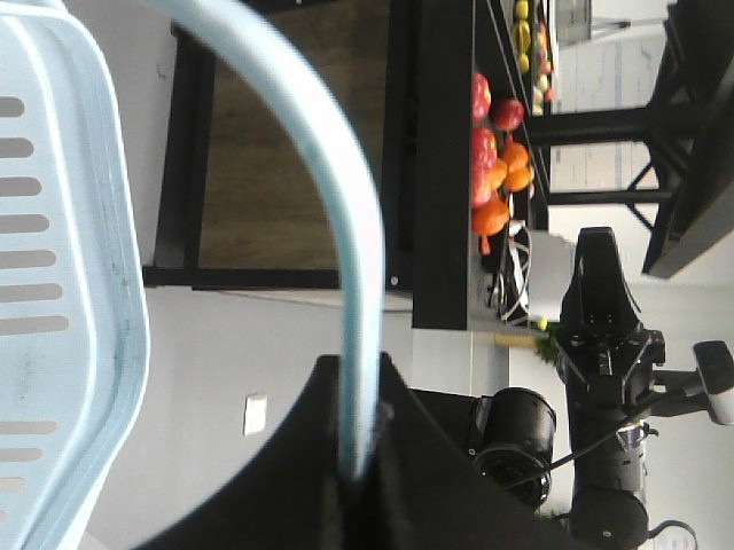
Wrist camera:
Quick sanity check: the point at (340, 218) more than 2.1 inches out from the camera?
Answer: Yep
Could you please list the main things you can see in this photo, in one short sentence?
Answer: I can see a light blue slotted plastic basket, a dark shelf unit with wooden panels, red, orange and yellow fruit, and a black robot arm.
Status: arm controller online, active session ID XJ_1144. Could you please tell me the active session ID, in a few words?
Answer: The session ID is XJ_1144.
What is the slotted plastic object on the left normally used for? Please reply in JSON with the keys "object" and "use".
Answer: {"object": "plastic basket", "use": "holding and carrying items"}
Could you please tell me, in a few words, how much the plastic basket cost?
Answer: Sorry, the photo can't tell me that.
